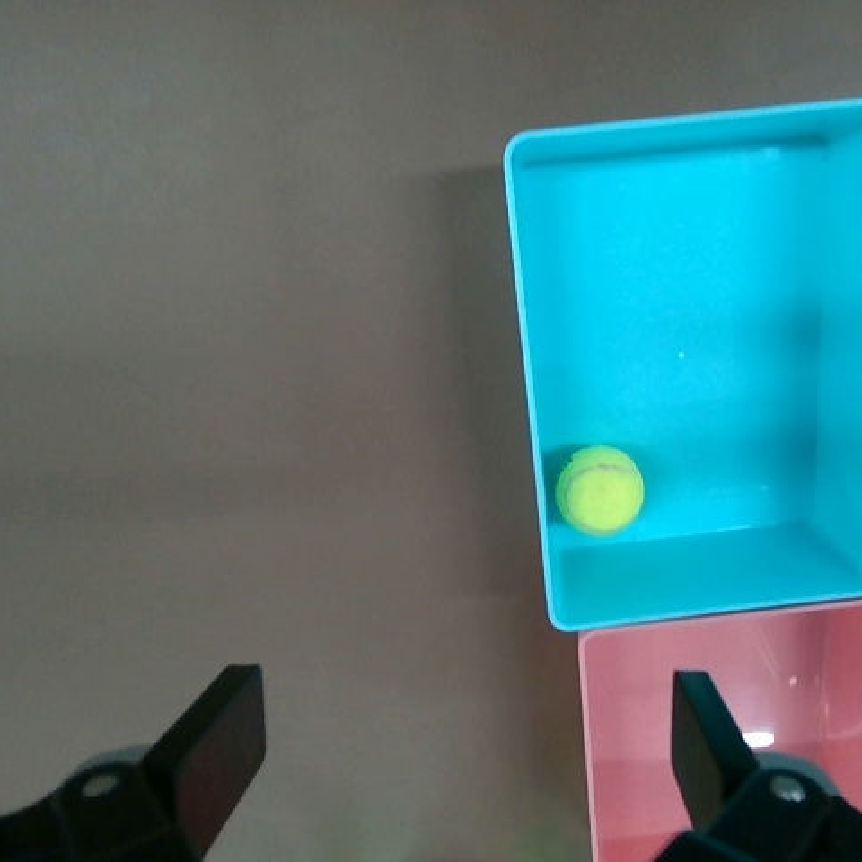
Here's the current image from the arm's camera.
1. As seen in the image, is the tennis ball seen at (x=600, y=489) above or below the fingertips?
The tennis ball seen at (x=600, y=489) appears above the fingertips in the image.
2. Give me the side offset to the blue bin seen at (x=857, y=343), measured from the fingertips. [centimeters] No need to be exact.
To line the gripper up with the blue bin seen at (x=857, y=343), it needs to move 24 centimeters to the right.
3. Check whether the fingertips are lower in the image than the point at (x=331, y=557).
Yes.
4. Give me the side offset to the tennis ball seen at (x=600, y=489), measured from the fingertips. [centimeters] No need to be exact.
To line the gripper up with the tennis ball seen at (x=600, y=489), it needs to move 7 centimeters to the right.
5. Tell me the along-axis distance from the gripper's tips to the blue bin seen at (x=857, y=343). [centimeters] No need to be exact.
For the fingertips to be even with the blue bin seen at (x=857, y=343), the arm must advance 32 centimeters.
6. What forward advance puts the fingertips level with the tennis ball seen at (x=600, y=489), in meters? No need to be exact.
Projected onto the approach axis, the distance from the fingertips to the tennis ball seen at (x=600, y=489) comes to 0.33 meters.
